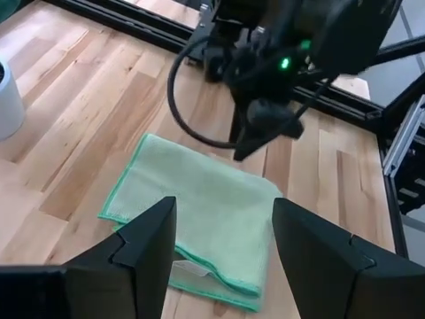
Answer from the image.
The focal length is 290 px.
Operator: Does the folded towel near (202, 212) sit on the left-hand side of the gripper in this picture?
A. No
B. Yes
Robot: B. Yes
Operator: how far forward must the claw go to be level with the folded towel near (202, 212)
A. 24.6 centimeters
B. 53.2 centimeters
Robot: A. 24.6 centimeters
